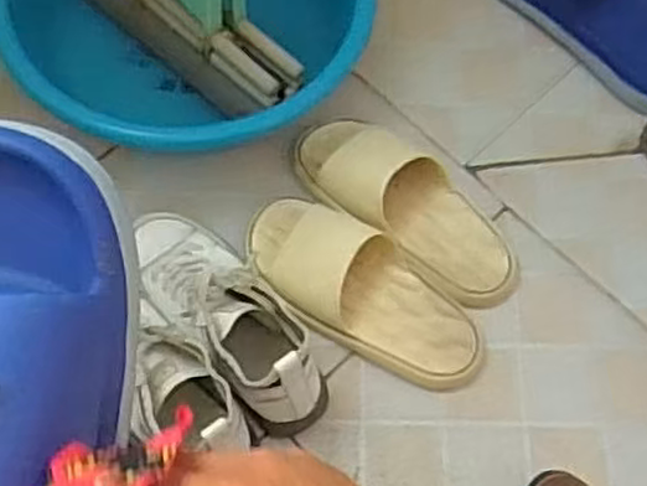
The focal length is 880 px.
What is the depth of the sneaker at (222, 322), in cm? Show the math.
Opposite edges: (137, 222), (322, 415)
Actual span across the view ~ 22.1 cm
Span in pixels = sqrt((322 - 137)**2 + (415 - 222)**2) = 267 px
Distance = focal length * actual span / span in pixels = 880 * 22.1 / 267 = 72.8 cm
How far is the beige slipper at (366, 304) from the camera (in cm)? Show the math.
Opposite edges: (249, 227), (484, 359)
Actual span across the view ~ 23.3 cm
Span in pixels = sqrt((484 - 249)**2 + (359 - 227)**2) = 270 px
Distance = focal length * actual span / span in pixels = 880 * 23.3 / 270 = 75.9 cm
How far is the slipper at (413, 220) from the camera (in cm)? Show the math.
Opposite edges: (304, 132), (515, 287)
Actual span across the view ~ 24.0 cm
Span in pixels = sqrt((515 - 304)**2 + (287 - 132)**2) = 262 px
Distance = focal length * actual span / span in pixels = 880 * 24.0 / 262 = 80.6 cm
